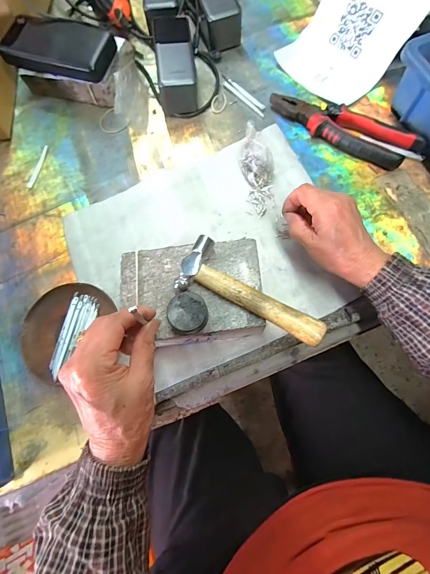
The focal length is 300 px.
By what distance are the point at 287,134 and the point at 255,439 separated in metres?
0.764

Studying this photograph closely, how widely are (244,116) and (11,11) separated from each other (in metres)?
0.374

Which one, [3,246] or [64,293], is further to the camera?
[3,246]

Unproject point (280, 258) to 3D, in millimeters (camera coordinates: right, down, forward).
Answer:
(83, -36, 385)

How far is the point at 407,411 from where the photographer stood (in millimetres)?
405

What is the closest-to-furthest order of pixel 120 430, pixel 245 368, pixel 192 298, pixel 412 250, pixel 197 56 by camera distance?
pixel 120 430 < pixel 192 298 < pixel 245 368 < pixel 412 250 < pixel 197 56

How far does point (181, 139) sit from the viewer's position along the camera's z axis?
445 mm

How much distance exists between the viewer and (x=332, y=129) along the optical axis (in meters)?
0.416

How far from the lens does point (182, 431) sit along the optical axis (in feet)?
1.276

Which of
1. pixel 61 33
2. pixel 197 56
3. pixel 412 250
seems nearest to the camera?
pixel 412 250

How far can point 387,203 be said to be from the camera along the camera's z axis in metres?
0.402

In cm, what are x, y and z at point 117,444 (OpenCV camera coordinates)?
(-7.2, 11.6, 22.4)

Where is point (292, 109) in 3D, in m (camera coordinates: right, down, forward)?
(0.110, -0.253, 0.433)

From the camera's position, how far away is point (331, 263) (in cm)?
31.7

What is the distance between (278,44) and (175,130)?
23.6 centimetres

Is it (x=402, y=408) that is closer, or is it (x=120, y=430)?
(x=120, y=430)

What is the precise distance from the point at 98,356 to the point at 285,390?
0.307 metres

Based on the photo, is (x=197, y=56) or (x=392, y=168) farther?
(x=197, y=56)

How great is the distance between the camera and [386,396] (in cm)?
41.6

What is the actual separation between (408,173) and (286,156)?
6.51 inches

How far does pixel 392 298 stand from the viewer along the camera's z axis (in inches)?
11.53

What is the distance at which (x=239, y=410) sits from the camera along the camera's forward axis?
0.864m

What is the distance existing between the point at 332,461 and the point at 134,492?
0.299 meters
